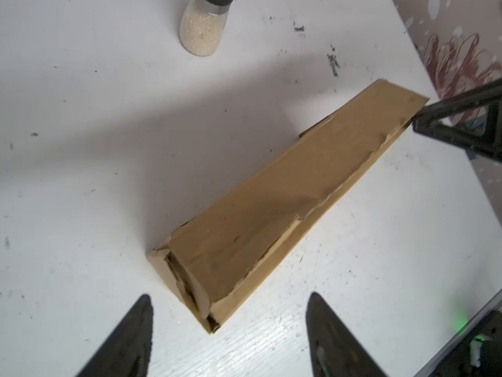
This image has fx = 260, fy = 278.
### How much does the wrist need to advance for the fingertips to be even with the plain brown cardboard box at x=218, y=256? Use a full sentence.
Along the tool axis, the plain brown cardboard box sits beyond the tool tip by 4.8 centimetres.

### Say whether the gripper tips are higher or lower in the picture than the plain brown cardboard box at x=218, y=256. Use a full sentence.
The gripper tips are lower in the picture.

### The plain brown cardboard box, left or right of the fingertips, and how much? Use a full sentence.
In the left-right direction, the plain brown cardboard box is displaced from the claw by 0.4 centimetres left.

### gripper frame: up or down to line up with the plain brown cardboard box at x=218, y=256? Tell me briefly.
The gripper should go down.

